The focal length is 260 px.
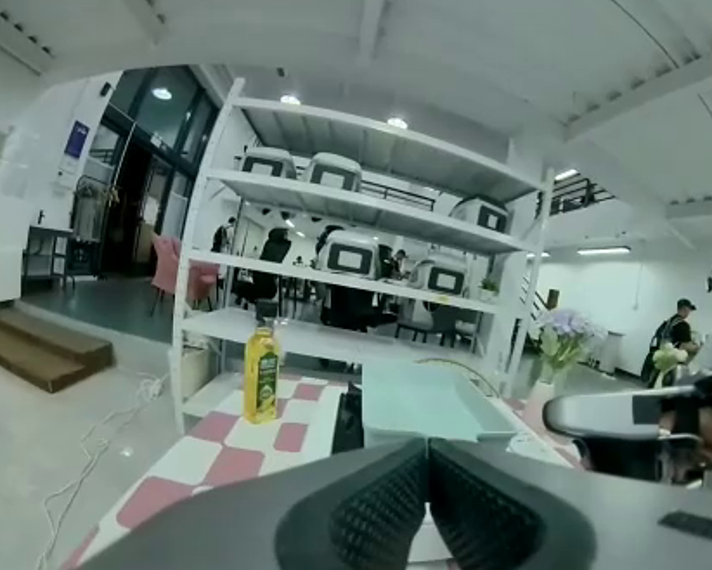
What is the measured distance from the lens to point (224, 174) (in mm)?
1351

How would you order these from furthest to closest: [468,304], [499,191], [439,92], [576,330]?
[439,92], [499,191], [468,304], [576,330]

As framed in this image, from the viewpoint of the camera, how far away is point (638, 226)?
260.2 cm

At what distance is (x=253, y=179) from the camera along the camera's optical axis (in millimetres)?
1350

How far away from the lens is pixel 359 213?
5.432 feet

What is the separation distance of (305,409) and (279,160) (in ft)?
4.864

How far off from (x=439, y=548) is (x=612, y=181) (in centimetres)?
350.6

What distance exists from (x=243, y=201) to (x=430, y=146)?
1.327 metres

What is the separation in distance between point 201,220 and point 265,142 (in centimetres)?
553.7

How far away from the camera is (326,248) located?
144.4 centimetres

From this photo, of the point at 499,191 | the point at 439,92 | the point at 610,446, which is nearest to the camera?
the point at 610,446

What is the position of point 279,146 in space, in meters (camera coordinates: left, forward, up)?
(0.590, 1.883, 1.015)

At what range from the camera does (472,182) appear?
168.1cm

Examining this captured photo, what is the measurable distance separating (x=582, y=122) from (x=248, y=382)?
9.920 feet

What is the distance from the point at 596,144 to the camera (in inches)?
71.45

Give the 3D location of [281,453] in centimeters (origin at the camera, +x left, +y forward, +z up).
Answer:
(12.0, 34.5, -24.0)

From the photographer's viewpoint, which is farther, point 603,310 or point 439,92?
point 603,310

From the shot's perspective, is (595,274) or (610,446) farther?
(595,274)

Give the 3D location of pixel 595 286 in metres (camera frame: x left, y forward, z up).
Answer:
(-4.585, 3.741, 0.080)

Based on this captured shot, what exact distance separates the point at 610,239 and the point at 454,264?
455.8cm

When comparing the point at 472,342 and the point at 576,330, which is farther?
the point at 472,342

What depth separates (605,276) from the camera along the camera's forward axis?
353.7 centimetres

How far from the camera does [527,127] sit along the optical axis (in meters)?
1.889
